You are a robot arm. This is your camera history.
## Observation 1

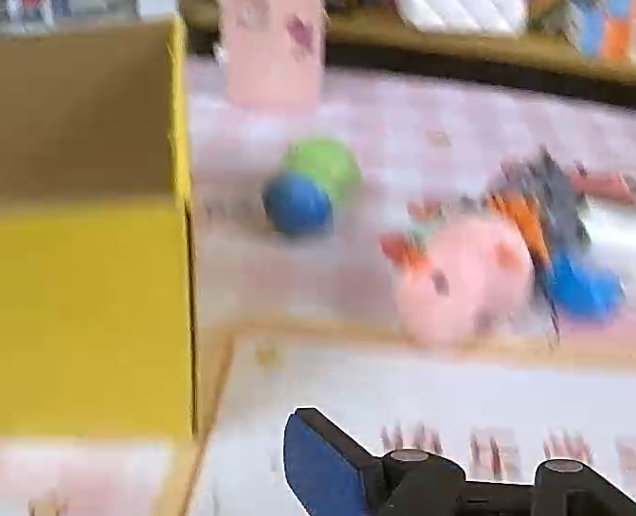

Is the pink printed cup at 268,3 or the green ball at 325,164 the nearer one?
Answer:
the green ball
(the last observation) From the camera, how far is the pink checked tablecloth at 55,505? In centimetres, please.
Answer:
around 25.6 centimetres
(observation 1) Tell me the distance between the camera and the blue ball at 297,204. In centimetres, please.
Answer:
around 40.0 centimetres
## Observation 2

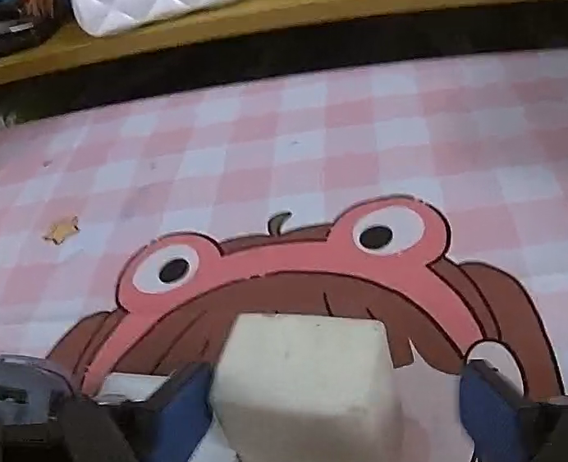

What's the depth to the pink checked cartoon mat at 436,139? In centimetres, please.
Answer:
around 29.0 centimetres
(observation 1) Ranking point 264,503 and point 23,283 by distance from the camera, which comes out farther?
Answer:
point 264,503
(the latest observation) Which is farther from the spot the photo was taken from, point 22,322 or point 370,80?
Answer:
point 370,80
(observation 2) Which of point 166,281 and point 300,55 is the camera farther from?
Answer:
point 300,55
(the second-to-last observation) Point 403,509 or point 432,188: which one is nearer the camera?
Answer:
point 403,509
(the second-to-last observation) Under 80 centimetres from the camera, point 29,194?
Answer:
yes
